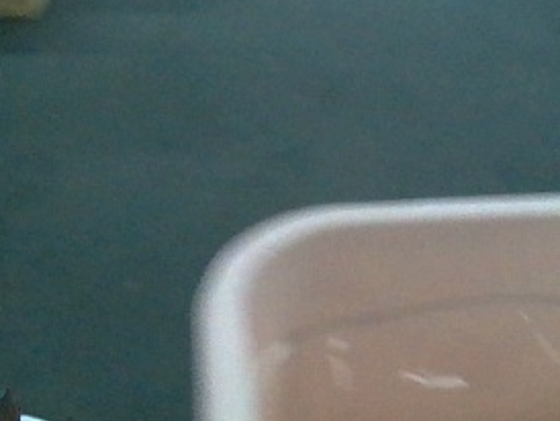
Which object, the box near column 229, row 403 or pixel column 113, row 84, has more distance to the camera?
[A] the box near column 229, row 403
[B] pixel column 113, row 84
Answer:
[B] pixel column 113, row 84
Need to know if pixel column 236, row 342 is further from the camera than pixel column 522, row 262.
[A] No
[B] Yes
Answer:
[A] No
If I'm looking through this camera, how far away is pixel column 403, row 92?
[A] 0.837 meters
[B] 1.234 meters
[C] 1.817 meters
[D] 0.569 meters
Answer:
[A] 0.837 meters
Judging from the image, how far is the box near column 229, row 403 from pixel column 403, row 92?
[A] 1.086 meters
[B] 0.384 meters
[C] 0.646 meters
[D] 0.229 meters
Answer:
[C] 0.646 meters
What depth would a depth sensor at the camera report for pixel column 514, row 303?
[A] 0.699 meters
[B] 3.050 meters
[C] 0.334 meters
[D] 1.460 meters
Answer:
[C] 0.334 meters
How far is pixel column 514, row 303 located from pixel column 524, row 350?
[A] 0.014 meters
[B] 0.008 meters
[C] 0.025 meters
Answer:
[C] 0.025 meters
